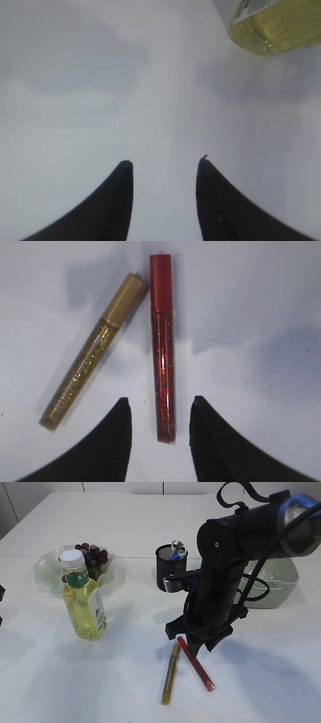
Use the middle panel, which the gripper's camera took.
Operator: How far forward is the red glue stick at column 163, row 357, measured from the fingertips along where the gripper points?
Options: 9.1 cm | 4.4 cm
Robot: 4.4 cm
